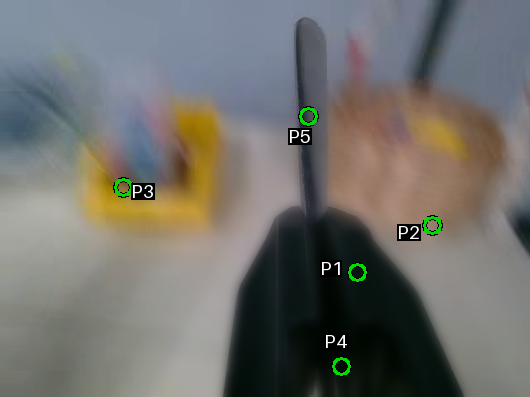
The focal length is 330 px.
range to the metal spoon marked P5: 0.10 m.
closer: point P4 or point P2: Point P4.
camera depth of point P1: 0.06 m.
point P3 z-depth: 0.33 m.
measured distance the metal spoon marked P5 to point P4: 0.07 m.
